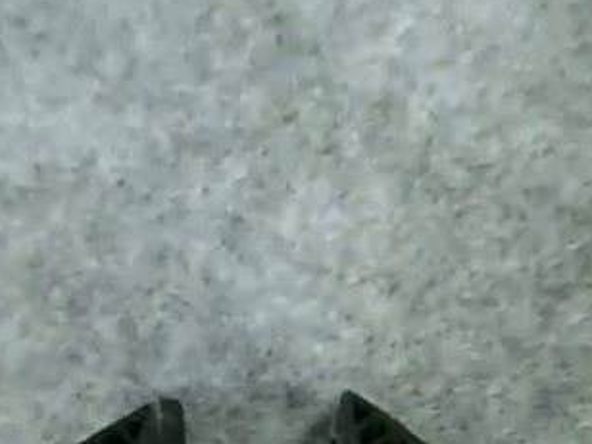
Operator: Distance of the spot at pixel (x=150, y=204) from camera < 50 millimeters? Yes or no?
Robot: No.
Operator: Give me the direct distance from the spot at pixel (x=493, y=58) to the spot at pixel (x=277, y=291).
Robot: 41 millimeters.
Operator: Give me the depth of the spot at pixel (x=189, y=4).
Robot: 108 millimeters.
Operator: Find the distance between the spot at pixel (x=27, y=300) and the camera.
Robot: 113 millimeters.
